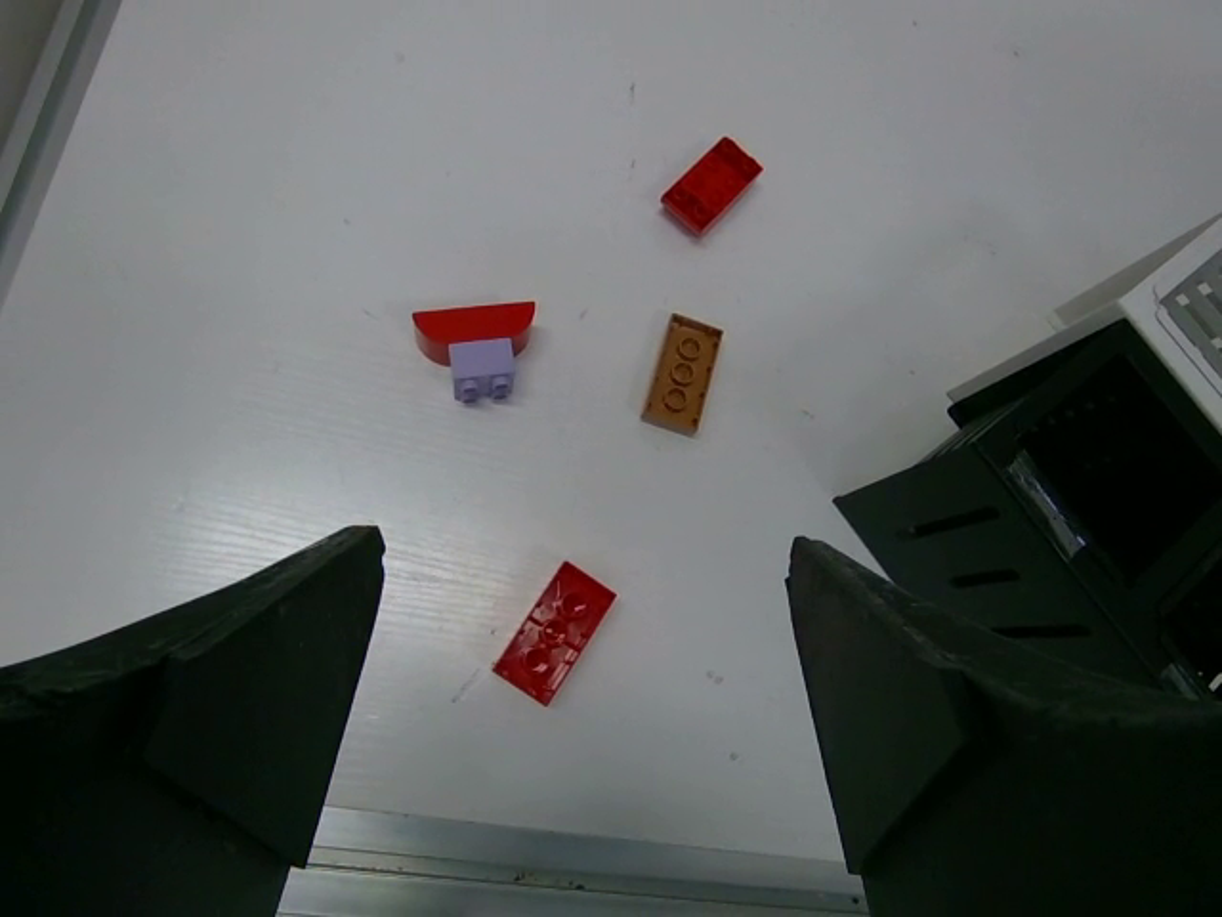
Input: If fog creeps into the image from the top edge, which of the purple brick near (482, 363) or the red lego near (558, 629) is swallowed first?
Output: the purple brick
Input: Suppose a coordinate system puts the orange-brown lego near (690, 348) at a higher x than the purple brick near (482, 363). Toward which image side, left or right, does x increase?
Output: right
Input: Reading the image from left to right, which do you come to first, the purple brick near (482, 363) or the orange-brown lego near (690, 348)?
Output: the purple brick
